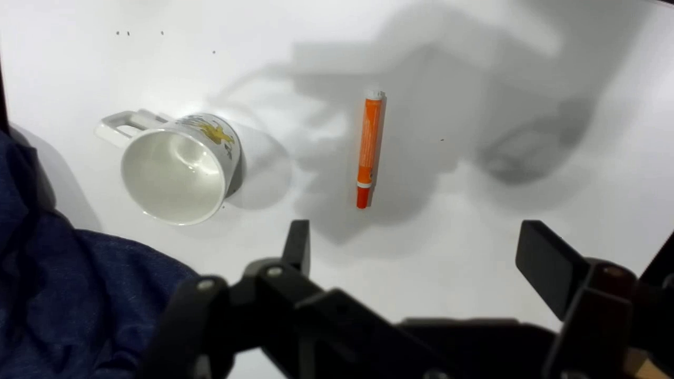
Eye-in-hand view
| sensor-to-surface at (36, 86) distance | 39.8 cm. |
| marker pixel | (370, 142) |
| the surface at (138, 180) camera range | 35.2 cm. |
